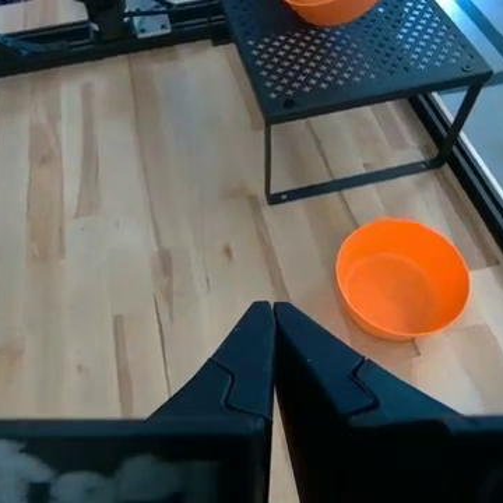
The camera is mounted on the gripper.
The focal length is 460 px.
left or right from the gripper to the orange bowl at <403, 277>: Right.
the orange bowl at <403, 277> ahead of fingertips along the tool axis: 32.2 centimetres.
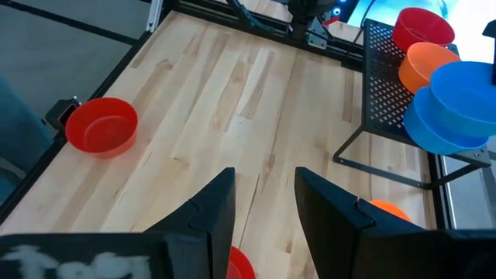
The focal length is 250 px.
left or right from the gripper to the blue mini bowl at <442, 142>: Right.
the black perforated tray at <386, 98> ahead of fingertips along the tool axis: 35.6 centimetres.
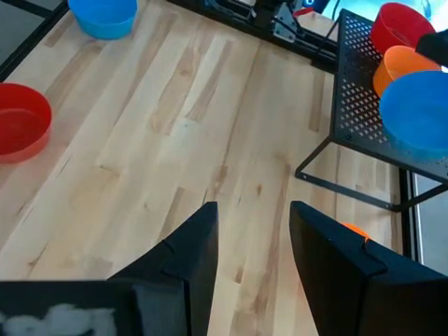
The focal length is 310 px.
left or right from the gripper to the black perforated tray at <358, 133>: Right.
the black perforated tray ahead of fingertips along the tool axis: 33.4 centimetres.
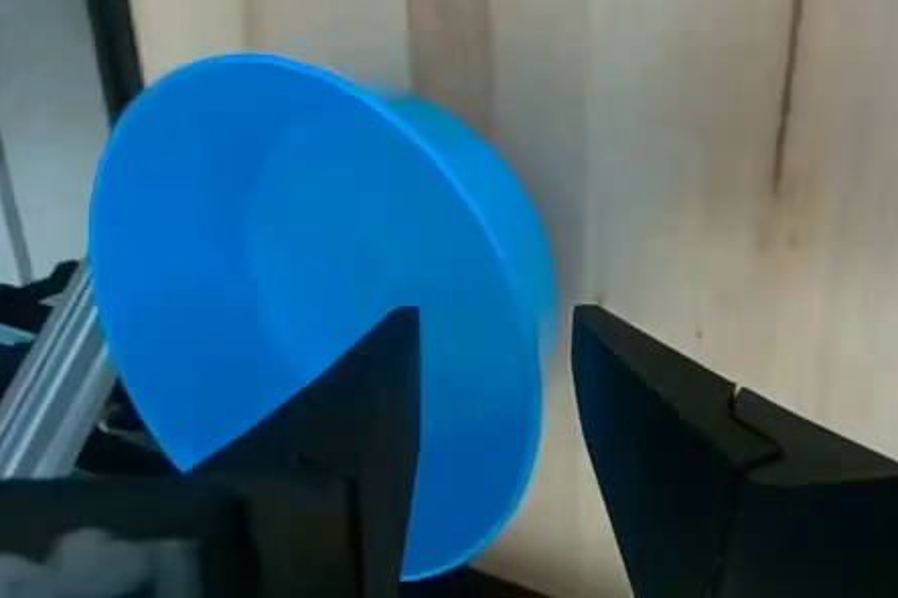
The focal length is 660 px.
left or right from the gripper to the blue bowl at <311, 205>: Left.
the blue bowl ahead of fingertips along the tool axis: 7.2 centimetres.
